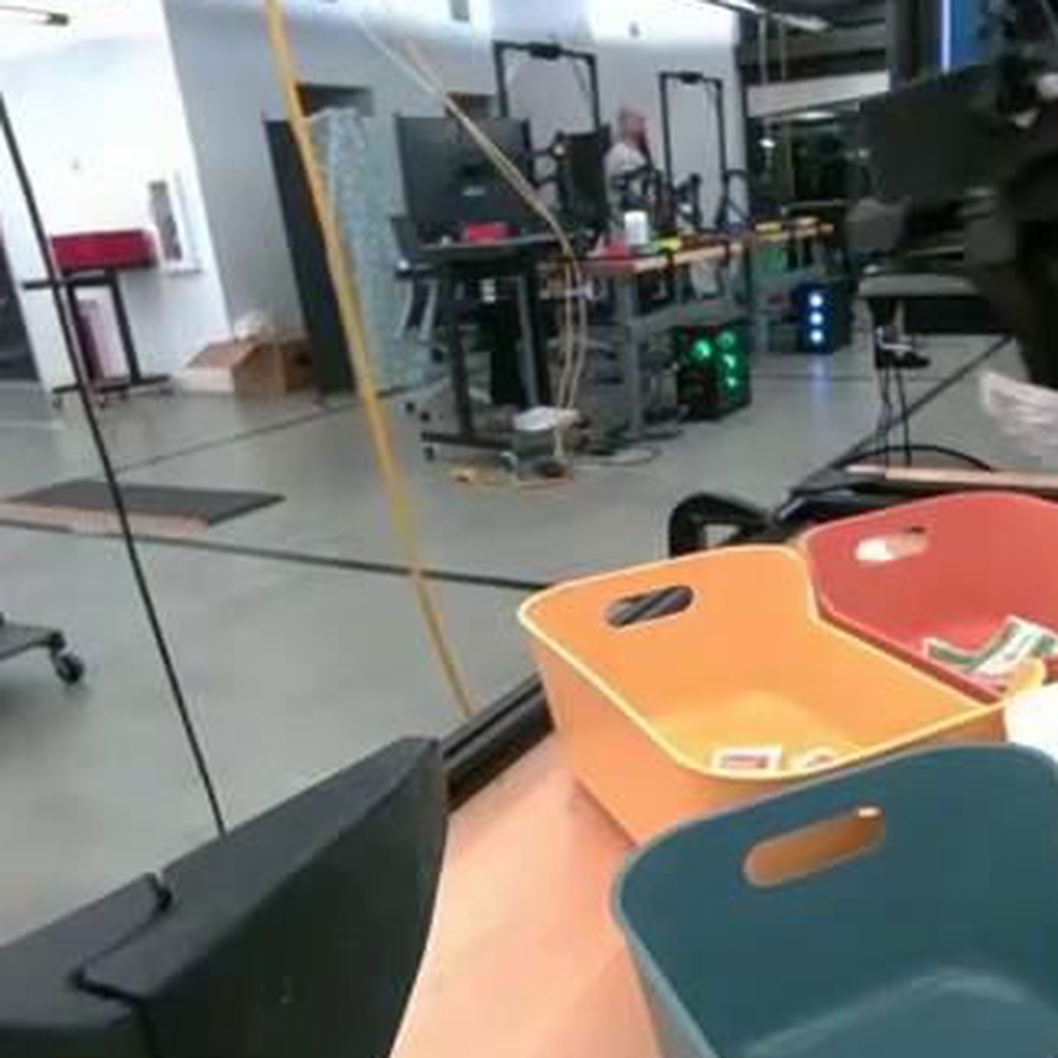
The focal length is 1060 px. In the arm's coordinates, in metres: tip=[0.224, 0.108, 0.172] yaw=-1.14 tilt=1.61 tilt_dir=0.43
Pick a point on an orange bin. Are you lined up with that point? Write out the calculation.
Orange bin: at (730, 672)
Going straight down, the gripper lands: below the picture
Error right in the picture ≈ -0.003 m
Error up in the picture ≈ 0.404 m
Picture right, in the arm's axes = (cos(yaw), sin(yaw)) = (cos(-1.14), sin(-1.14)) = (0.418, -0.909)
Picture up, in the arm's axes = (-sin(yaw), cos(yaw)) = (0.909, 0.418)
Move = error right · picture right + error up · picture up = -0.003 · (0.418, -0.909) + 0.404 · (0.909, 0.418) = (0.366, 0.172) m
New position = tip + move = (0.224, 0.108) + (0.366, 0.172) = (0.590, 0.280) m
Distance to move = √(0.366² + 0.172²) = 0.404 m
Lined up (within 0.02 m)? 0.404 ≥ 0.02, so no
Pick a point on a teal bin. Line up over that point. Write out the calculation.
Teal bin: at (883, 984)
Going straight down, the gripper lands: below the picture
Error right in the picture ≈ 0.038 m
Error up in the picture ≈ 0.184 m
Picture right, in the arm's axes = (cos(yaw), sin(yaw)) = (cos(-1.14), sin(-1.14)) = (0.418, -0.909)
Picture up, in the arm's axes = (-sin(yaw), cos(yaw)) = (0.909, 0.418)
Move = error right · picture right + error up · picture up = 0.038 · (0.418, -0.909) + 0.184 · (0.909, 0.418) = (0.183, 0.042) m
New position = tip + move = (0.224, 0.108) + (0.183, 0.042) = (0.407, 0.150) m
Distance to move = √(0.183² + 0.042²) = 0.188 m
Lined up before moving (within 0.02 m)? 0.188 ≥ 0.02, so no
